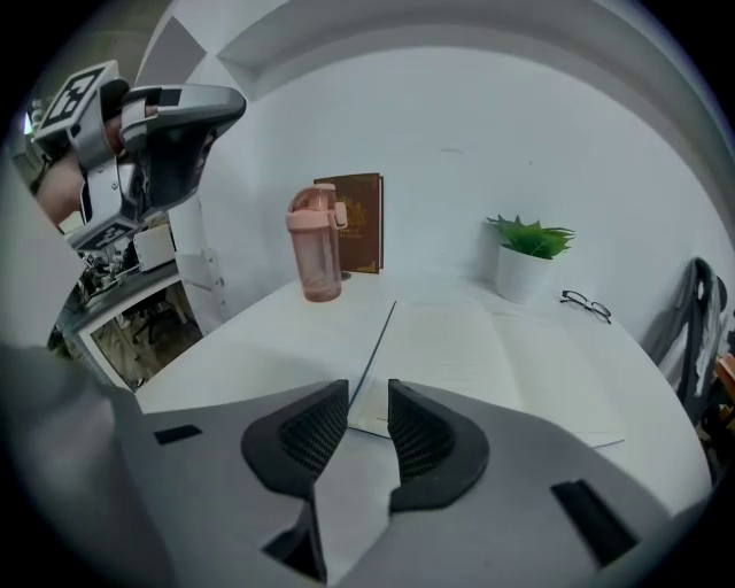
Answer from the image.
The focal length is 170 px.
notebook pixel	(505, 369)
